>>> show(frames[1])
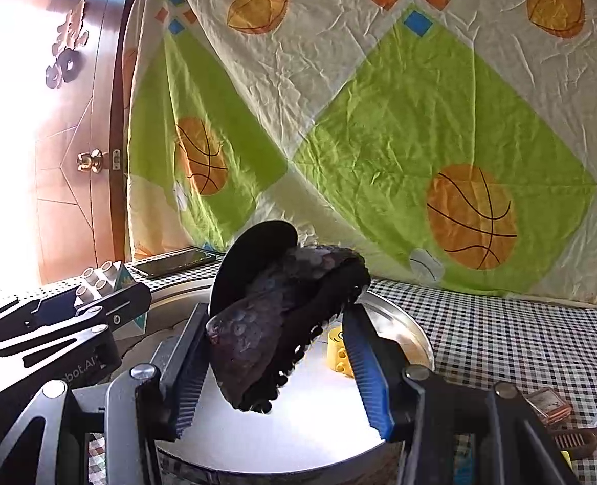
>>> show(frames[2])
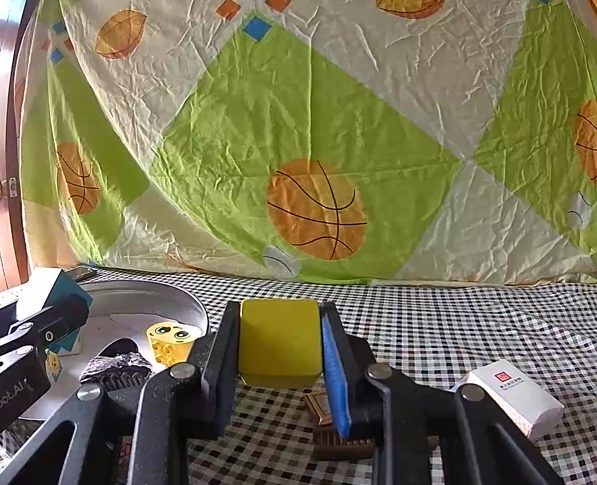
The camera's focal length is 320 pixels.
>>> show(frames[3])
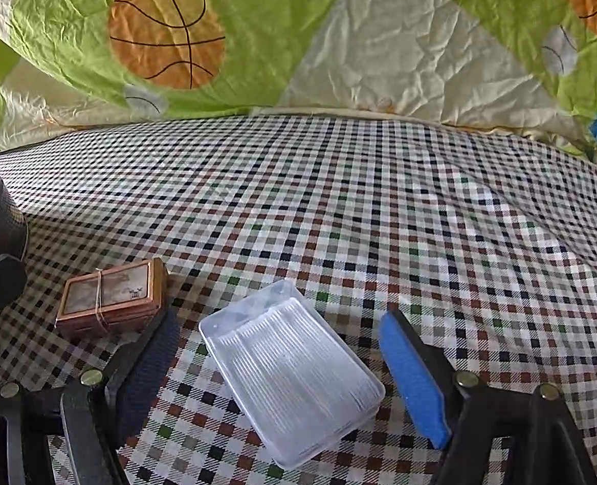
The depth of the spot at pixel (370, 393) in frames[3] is 11.5 cm.
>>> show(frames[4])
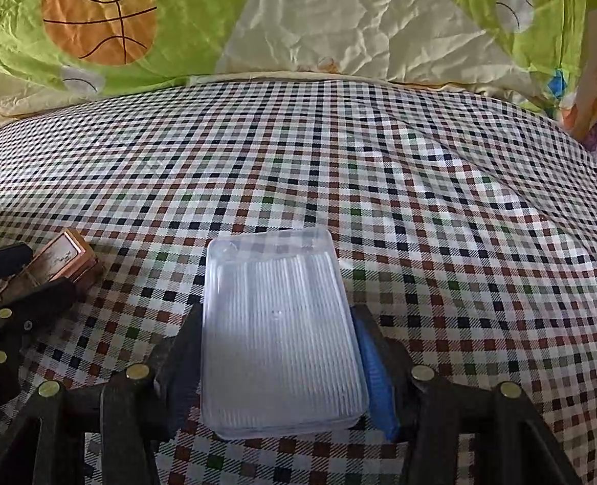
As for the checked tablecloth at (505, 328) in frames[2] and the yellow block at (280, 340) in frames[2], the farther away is the checked tablecloth.
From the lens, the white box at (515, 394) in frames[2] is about 16.1 cm away.
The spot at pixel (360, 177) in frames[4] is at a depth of 21.7 cm.
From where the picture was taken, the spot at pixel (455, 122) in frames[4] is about 26.9 cm away.
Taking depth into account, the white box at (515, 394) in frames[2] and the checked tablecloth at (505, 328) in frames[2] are 21.7 cm apart.
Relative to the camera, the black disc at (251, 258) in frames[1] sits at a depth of 11.1 cm.
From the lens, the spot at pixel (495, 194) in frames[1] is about 40.4 cm away.
